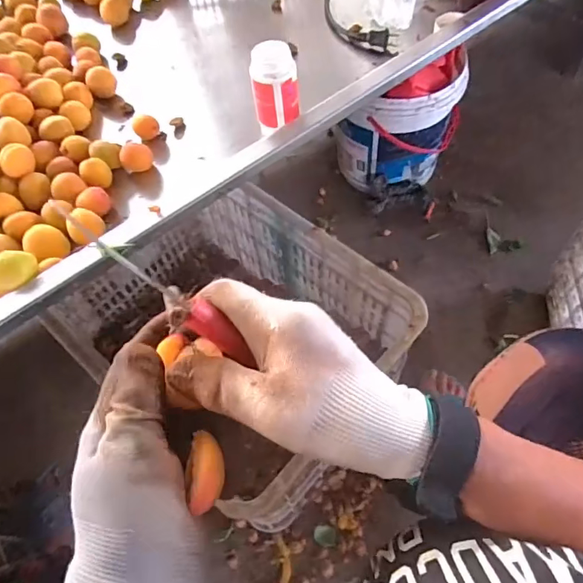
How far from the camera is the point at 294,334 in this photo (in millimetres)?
232

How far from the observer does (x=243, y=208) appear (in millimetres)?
783

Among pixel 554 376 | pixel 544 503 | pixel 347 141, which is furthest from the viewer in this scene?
pixel 347 141

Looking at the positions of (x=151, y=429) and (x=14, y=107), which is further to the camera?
(x=14, y=107)

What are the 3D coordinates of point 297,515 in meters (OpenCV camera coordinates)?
(0.009, 0.351, 0.734)

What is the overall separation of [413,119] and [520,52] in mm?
564

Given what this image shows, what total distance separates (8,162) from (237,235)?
403mm

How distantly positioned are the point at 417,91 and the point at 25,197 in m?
0.635

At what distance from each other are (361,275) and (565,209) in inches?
21.12

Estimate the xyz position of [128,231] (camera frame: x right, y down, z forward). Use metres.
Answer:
(-0.163, -0.060, 0.480)

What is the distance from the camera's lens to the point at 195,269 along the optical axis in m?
0.981

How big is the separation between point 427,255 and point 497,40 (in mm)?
654

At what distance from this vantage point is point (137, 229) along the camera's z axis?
483 millimetres

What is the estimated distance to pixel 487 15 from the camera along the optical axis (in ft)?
2.047

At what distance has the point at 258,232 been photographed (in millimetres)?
806

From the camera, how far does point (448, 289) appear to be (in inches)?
36.51

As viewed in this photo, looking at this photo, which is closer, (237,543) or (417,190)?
(237,543)

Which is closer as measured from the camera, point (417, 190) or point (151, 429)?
point (151, 429)

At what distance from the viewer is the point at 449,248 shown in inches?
37.32

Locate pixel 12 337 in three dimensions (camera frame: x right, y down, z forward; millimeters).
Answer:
(-568, 95, 975)

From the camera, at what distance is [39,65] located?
2.209ft

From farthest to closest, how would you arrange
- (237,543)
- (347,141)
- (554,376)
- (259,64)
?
(347,141), (237,543), (259,64), (554,376)

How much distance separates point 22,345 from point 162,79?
616mm
